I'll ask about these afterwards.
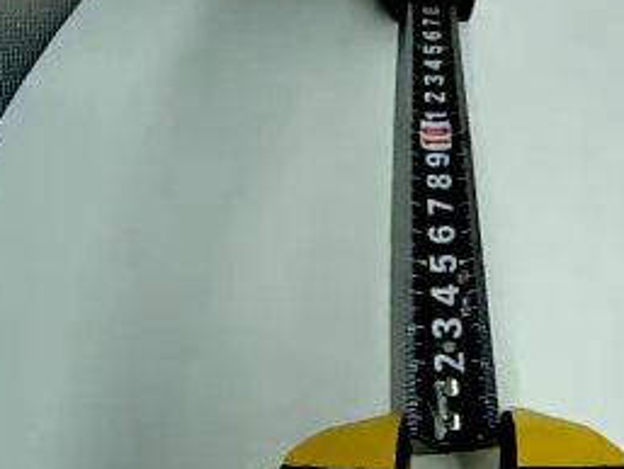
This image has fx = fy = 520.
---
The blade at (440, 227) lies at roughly 15.4 centimetres from the camera.
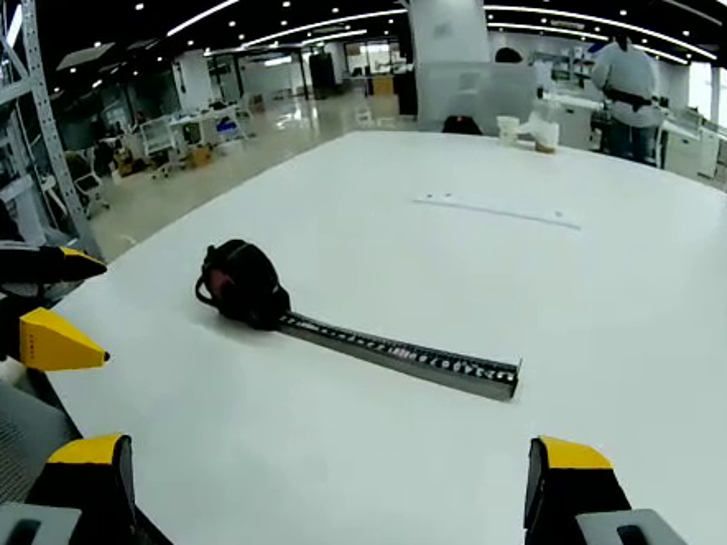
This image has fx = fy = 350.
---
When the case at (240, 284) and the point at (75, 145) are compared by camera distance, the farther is the point at (75, 145).
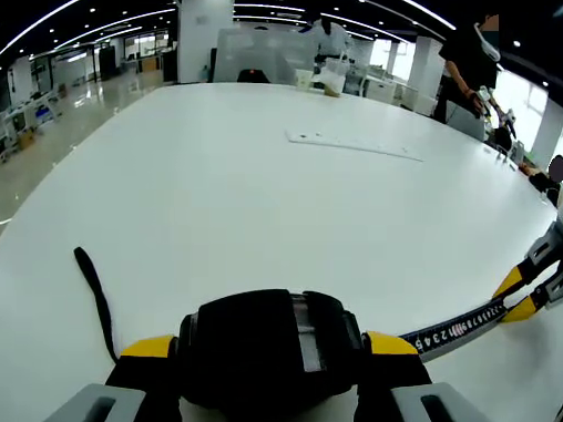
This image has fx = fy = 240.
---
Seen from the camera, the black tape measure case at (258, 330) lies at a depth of 7.3 centimetres.
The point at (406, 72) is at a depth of 474.5 centimetres.
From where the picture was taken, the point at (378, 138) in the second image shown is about 107.2 centimetres away.
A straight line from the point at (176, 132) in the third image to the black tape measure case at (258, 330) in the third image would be 43.0 centimetres long.
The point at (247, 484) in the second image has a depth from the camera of 20.4 centimetres.
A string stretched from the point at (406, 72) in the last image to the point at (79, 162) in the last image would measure 677.8 centimetres.
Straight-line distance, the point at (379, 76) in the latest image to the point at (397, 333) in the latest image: 565.8 centimetres.
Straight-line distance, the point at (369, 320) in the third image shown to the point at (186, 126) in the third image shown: 45.5 centimetres.
